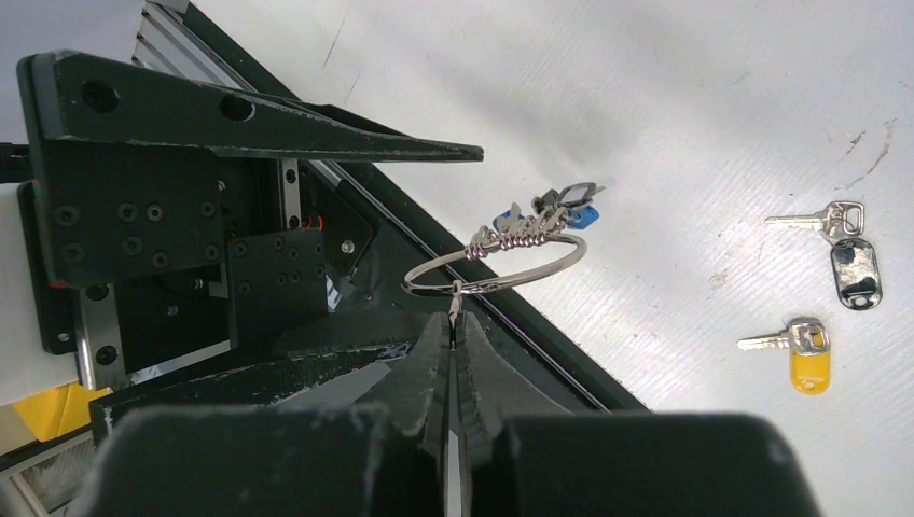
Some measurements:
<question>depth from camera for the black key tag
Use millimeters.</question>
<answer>Roughly 300mm.</answer>
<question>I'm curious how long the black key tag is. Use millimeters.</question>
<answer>My estimate is 48mm.</answer>
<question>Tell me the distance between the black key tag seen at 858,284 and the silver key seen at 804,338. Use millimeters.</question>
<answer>I'd say 47mm.</answer>
